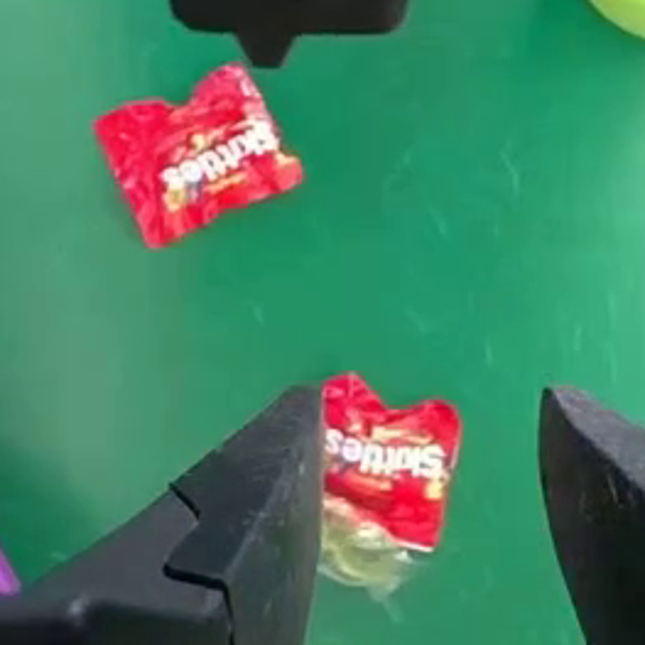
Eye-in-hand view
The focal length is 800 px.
(1) Set the gripper width for the red candy pack at (202, 163): how wide is it? Report lengths in metres.
Solution: 0.054m.
(2) How long is the red candy pack at (202, 163) from one end to the other? Report lengths in metres.
Solution: 0.077m.
(3) From this vantage point, how far off is the red candy pack at (202, 163)? Report lengths in metres.
Solution: 0.371m.
